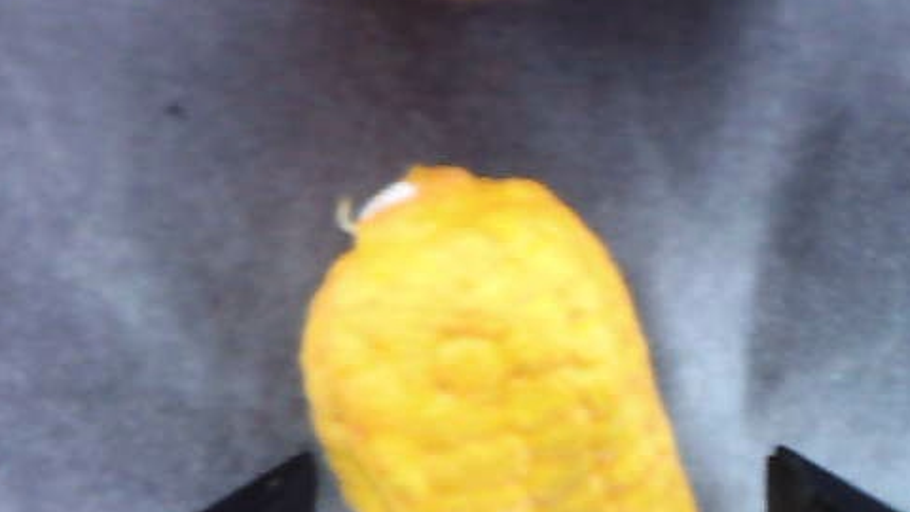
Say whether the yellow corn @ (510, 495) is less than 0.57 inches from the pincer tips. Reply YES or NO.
NO
